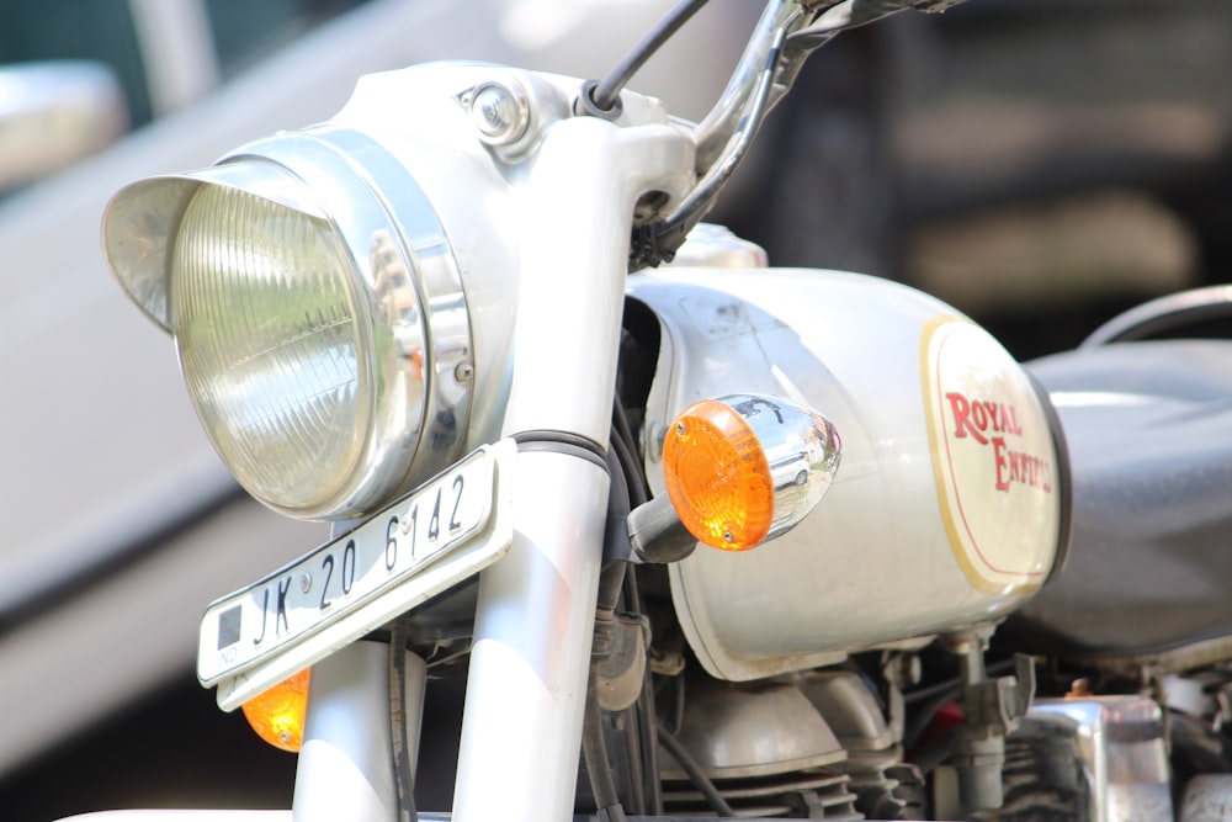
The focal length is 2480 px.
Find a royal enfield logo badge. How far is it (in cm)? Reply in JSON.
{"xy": [989, 457], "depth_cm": 153.8}
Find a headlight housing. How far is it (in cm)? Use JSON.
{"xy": [307, 314], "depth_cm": 133.3}
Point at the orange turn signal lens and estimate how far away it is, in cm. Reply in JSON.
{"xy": [718, 477], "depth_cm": 125.7}
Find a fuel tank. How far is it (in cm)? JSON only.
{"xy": [895, 482], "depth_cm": 148.7}
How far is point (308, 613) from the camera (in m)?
1.330
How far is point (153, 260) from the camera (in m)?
1.426
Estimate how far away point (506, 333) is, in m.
1.325
